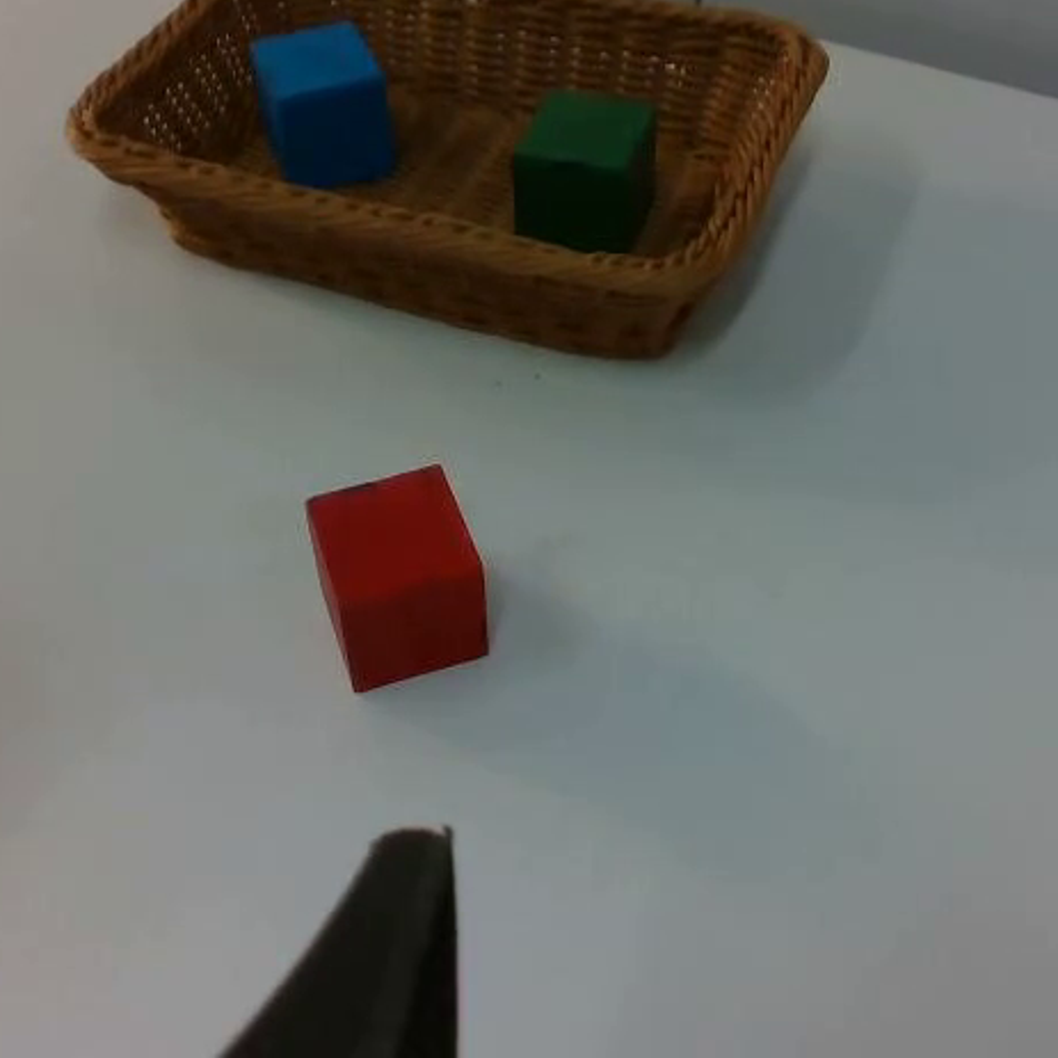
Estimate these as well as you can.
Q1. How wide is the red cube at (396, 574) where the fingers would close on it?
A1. ~2.0 inches

